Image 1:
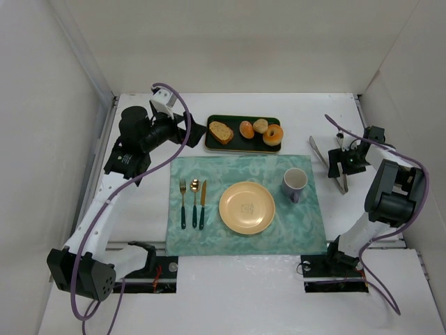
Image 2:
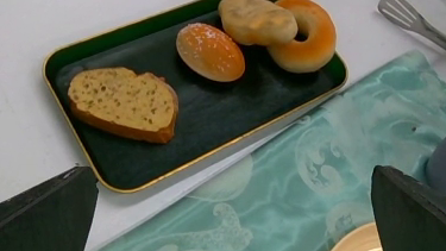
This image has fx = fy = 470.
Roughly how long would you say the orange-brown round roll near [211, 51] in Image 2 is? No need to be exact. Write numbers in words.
Eight centimetres.
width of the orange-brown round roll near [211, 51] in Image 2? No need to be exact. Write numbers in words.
Five centimetres.
